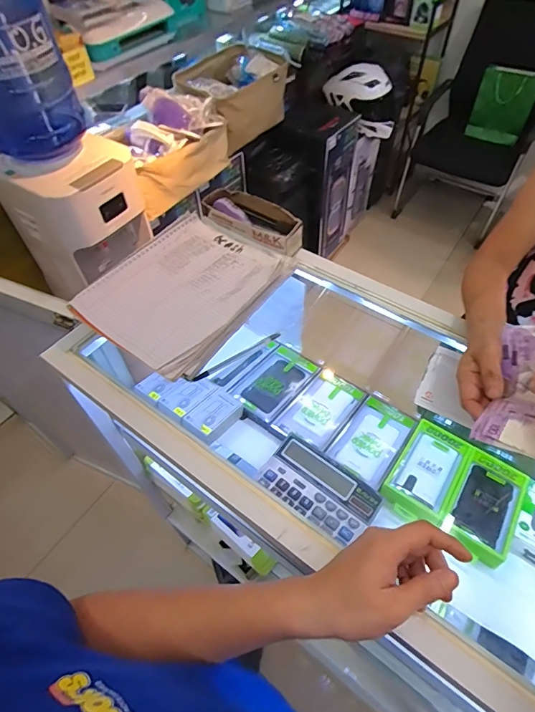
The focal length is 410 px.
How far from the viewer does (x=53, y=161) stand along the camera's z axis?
1.13 metres

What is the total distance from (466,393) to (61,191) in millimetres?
1084

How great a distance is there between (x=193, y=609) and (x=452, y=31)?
2755 millimetres

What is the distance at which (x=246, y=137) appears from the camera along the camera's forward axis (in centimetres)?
161.5

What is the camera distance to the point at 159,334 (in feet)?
1.82

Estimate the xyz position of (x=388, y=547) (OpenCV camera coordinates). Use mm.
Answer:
(102, 162, 350)

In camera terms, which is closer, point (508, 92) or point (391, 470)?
point (391, 470)

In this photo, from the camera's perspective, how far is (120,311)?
57.5cm

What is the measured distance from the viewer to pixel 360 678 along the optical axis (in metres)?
1.16

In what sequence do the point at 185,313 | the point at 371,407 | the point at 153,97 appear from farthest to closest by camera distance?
the point at 153,97
the point at 371,407
the point at 185,313

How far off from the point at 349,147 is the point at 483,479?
165.1 centimetres

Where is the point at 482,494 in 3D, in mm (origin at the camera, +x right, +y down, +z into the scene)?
(359, 232, 691)

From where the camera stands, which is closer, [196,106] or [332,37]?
[196,106]

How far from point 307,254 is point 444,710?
809mm

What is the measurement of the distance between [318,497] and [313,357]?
35.2cm

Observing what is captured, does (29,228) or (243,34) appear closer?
(29,228)

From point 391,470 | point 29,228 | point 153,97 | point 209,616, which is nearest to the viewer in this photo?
point 209,616

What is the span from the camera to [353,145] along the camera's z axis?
6.246 feet

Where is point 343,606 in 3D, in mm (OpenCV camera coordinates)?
(62, 204, 336)

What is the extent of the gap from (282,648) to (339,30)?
2.44m

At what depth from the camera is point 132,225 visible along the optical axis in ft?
4.32

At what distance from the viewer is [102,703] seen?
0.745 feet

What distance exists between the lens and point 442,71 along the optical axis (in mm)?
2209
